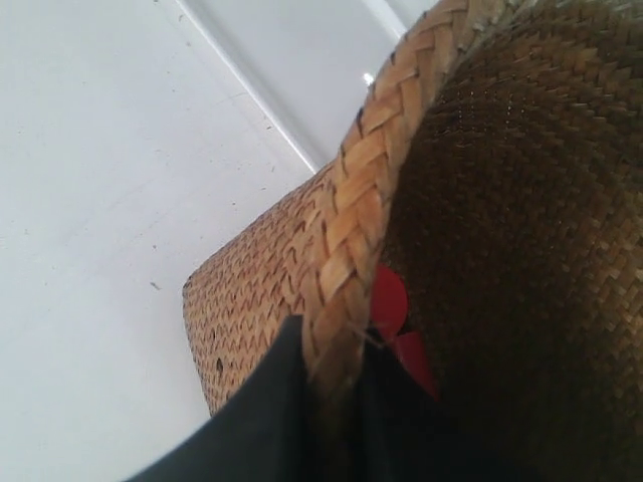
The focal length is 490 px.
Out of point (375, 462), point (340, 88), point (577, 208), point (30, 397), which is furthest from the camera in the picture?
point (340, 88)

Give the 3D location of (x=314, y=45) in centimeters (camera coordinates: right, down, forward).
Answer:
(-0.4, -14.8, 42.5)

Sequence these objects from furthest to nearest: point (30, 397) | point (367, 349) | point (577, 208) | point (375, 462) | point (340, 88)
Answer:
point (340, 88)
point (30, 397)
point (577, 208)
point (367, 349)
point (375, 462)

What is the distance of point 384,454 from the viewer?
0.065 meters

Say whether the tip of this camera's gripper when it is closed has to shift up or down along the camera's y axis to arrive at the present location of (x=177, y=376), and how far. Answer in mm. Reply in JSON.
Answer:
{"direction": "down", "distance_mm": 64}

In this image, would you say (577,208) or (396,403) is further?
(577,208)

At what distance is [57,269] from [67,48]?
0.159 metres

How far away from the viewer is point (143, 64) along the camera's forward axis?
0.368 metres

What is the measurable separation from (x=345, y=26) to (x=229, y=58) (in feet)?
0.359

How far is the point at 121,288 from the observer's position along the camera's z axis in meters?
0.309

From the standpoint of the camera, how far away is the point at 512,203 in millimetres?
196

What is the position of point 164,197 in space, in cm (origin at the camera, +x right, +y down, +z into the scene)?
(-10.6, -1.5, 33.8)

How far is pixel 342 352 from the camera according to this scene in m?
0.086

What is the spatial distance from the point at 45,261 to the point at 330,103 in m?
0.244

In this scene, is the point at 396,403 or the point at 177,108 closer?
the point at 396,403

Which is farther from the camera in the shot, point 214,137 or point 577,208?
point 214,137

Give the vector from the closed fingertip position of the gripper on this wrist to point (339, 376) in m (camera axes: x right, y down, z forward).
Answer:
(0.002, -0.004, -0.033)

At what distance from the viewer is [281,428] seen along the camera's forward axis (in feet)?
0.233

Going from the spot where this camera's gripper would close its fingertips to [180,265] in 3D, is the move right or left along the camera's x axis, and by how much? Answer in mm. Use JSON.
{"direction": "left", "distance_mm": 93}

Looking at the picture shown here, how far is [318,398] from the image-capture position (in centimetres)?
8.3

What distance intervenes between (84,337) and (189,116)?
16.8 centimetres

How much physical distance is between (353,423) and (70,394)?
26.9 centimetres

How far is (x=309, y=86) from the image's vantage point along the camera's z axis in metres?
0.416

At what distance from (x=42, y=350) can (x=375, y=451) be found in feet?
0.923

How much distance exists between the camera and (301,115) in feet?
1.325

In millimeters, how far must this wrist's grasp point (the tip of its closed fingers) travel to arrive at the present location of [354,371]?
32

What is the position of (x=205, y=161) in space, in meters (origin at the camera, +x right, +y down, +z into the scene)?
(-0.083, -0.042, 0.359)
